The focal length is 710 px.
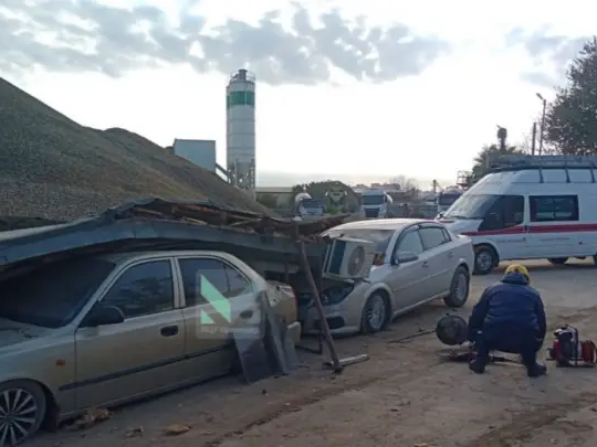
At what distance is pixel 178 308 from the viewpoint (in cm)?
638

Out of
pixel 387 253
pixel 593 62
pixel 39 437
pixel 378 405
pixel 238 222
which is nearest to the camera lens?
pixel 39 437

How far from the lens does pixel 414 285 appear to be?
10.3 metres

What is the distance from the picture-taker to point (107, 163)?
1691 centimetres

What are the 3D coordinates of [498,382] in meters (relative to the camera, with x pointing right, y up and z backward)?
(2.03, -1.62, -7.19)

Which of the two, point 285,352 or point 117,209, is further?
point 285,352

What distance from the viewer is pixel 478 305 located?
7688 millimetres

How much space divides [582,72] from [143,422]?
29.8 metres

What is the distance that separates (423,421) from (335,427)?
79 cm

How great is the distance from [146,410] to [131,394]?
226mm

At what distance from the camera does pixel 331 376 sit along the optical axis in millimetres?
7300

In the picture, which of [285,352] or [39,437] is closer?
[39,437]

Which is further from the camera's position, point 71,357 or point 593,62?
point 593,62

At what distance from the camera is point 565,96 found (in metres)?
31.7

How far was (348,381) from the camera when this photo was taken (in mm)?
7148

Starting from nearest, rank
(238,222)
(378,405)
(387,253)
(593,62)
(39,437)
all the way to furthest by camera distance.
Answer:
1. (39,437)
2. (378,405)
3. (238,222)
4. (387,253)
5. (593,62)

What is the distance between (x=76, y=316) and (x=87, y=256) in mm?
817

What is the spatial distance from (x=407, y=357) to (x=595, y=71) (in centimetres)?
2631

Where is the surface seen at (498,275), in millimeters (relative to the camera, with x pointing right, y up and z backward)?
(4681, -1219, -16571)

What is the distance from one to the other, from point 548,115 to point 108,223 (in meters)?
31.3

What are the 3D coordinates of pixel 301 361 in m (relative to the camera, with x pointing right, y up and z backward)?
(0.03, -1.54, -7.89)

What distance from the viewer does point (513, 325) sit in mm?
7414

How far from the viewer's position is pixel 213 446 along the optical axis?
5290mm
